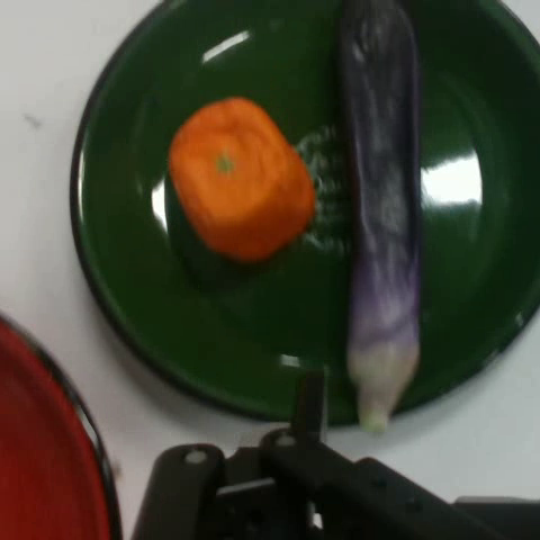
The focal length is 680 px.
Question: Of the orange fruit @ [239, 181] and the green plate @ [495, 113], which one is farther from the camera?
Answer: green plate

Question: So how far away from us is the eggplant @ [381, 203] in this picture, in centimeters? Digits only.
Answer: 28.7

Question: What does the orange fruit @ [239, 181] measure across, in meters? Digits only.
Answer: 0.054

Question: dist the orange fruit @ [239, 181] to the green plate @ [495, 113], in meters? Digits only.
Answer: 0.130

